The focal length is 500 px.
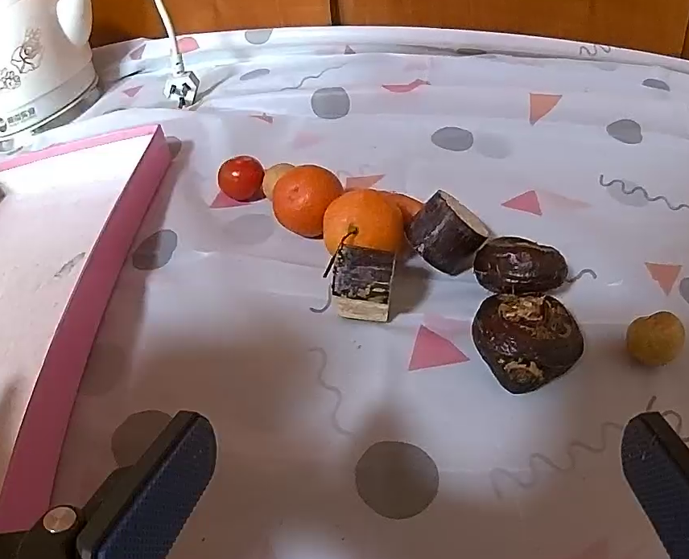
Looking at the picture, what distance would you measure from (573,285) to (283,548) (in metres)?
0.185

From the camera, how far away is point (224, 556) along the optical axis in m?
0.153

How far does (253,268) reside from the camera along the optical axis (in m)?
0.260

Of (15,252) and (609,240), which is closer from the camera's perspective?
(609,240)

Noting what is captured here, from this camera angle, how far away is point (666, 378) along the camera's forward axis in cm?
18.5

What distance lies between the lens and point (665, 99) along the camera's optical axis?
1.207 ft

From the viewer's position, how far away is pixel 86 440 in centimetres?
18.9

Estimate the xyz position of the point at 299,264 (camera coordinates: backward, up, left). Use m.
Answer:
(-0.261, 0.008, 0.024)

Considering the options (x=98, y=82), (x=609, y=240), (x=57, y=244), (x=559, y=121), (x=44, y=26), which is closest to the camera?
(x=609, y=240)

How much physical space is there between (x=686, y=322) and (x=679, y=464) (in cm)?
17.2

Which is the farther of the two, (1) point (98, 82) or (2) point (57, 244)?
(1) point (98, 82)

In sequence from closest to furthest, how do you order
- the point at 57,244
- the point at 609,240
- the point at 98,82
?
1. the point at 609,240
2. the point at 57,244
3. the point at 98,82

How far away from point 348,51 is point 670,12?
0.348 metres

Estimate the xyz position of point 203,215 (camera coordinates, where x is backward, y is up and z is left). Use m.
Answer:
(-0.293, 0.038, 0.087)

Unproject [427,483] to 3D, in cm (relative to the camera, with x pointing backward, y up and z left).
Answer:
(-16.8, -7.5, -2.8)

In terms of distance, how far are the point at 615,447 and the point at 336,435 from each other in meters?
0.111

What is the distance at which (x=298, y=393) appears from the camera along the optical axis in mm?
203

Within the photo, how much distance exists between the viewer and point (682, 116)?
12.26 inches

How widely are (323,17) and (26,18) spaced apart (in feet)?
1.065

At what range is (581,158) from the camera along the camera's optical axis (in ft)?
1.043

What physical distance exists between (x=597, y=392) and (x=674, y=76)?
1.319 ft

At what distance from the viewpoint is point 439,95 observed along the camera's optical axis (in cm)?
35.3

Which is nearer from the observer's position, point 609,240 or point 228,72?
point 609,240
